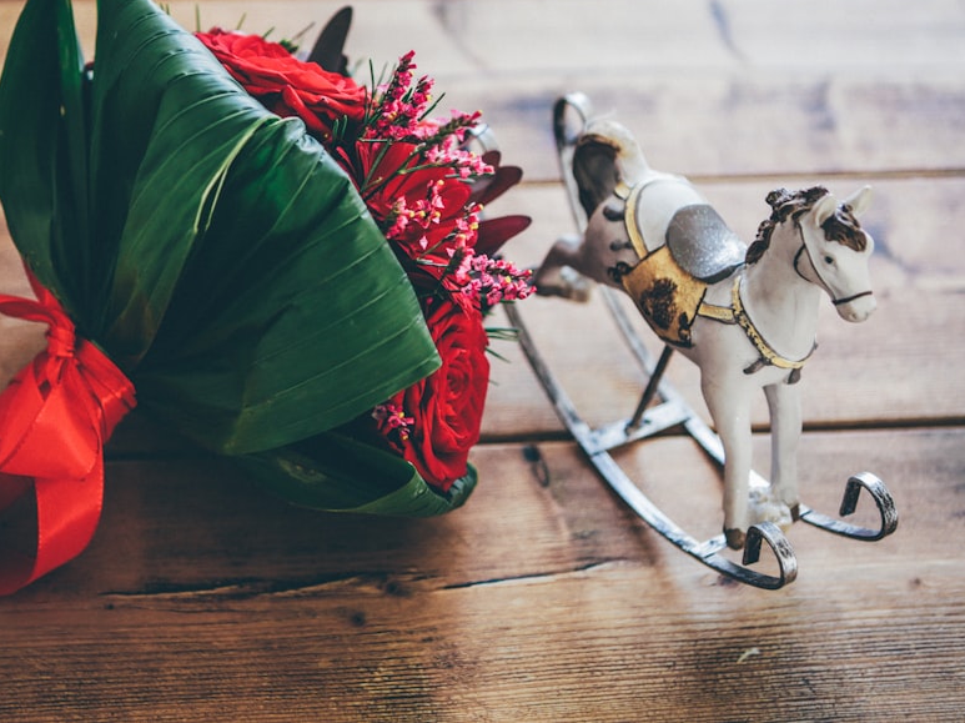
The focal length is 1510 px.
Of pixel (584, 442) and the red rose at (442, 400), the lower depth value goes to the red rose at (442, 400).
Of pixel (577, 583) and the green leaf wrapping, the lower depth value goes to the green leaf wrapping.
Of pixel (116, 135) and pixel (833, 378), the lower depth value goes to pixel (116, 135).
From the viewpoint of this photo, the rocking horse at (710, 326) is 50cm away.
